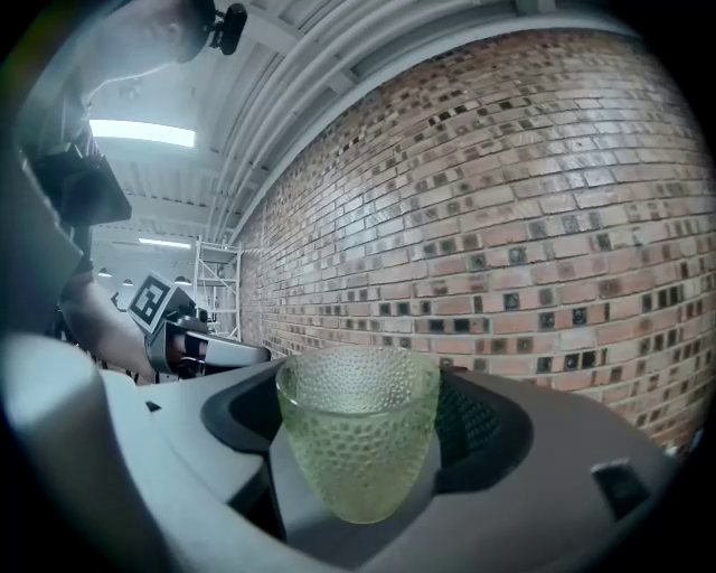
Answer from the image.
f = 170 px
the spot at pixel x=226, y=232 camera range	2896 millimetres
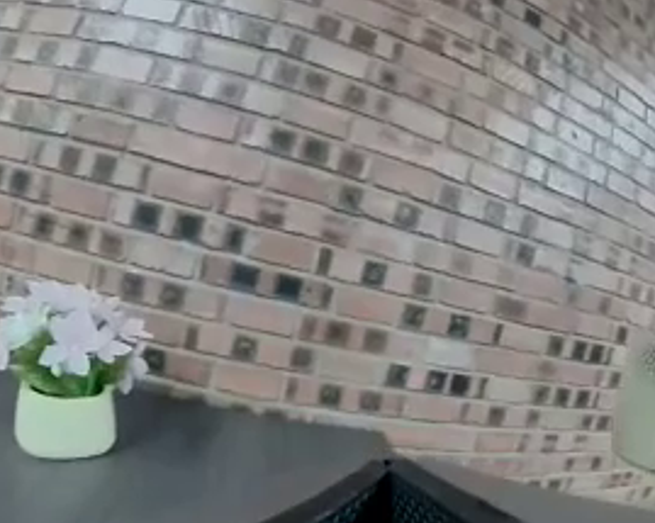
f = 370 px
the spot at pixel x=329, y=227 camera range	649 millimetres
